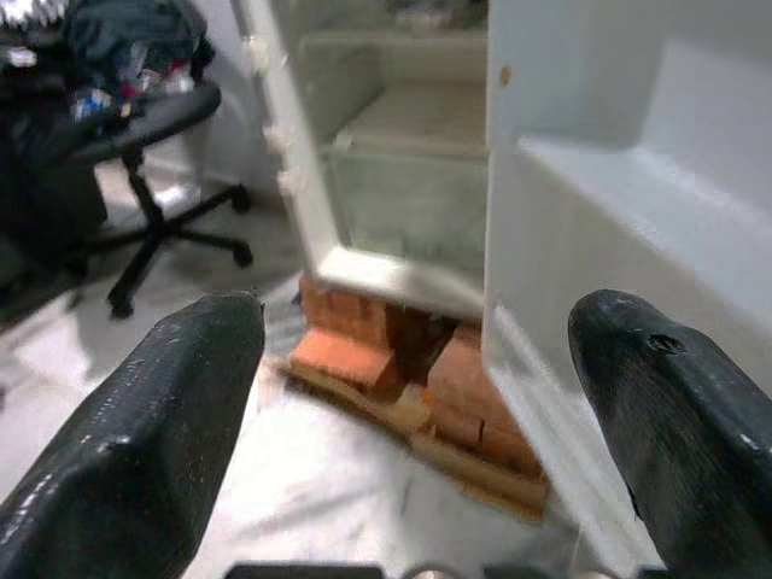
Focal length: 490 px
The fridge at (495, 162) doesn't move, so does the block at (366, 367) have to travel farther from the camera or closer to the camera to get to it?
closer
Should the fridge at (495, 162) go down or up in the frame in order to reach the block at (366, 367)?
down
Would a person carrying the fridge at (495, 162) over to the block at (366, 367) have to move it toward the right or the left side of the photo?
left
